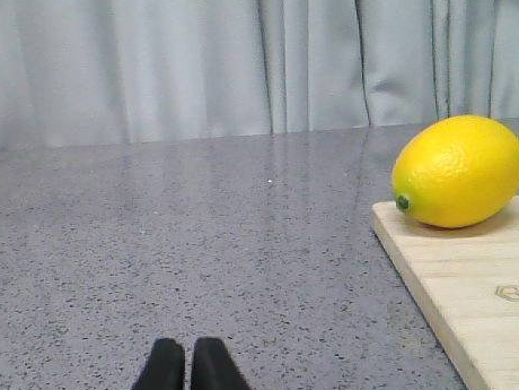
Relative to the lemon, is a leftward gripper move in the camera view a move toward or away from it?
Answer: Away from.
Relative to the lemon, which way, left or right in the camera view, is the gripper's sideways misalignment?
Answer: Left.
